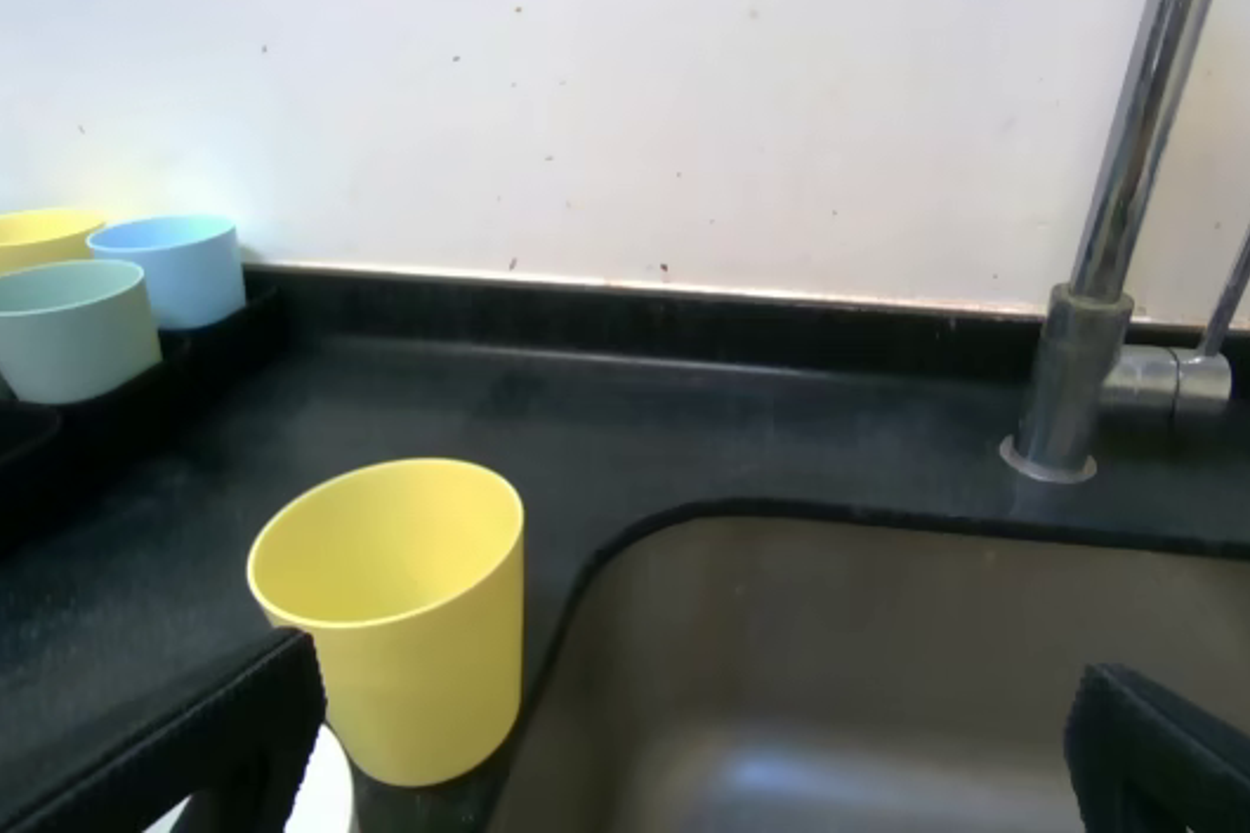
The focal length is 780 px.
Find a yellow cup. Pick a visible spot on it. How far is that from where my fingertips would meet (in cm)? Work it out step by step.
Where the fingertips would meet: pixel (697, 690), depth ≈ 9.7 cm
Yellow cup: pixel (385, 560), depth ≈ 26.2 cm
Ahead = object depth - fingertip depth = 26.2 - 9.7 = 16.5 cm
Right of the fingertips ≈ -10.5 cm
Down from the fingertips ≈ 1.5 cm
Total distance = √(ahead² + right² + down²) = √(16.5² + (-10.5)² + 1.5²) = 19.6 cm
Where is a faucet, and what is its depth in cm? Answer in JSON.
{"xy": [1100, 374], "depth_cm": 37.0}
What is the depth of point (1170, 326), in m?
0.462
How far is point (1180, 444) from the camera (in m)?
0.431
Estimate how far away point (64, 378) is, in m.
0.379
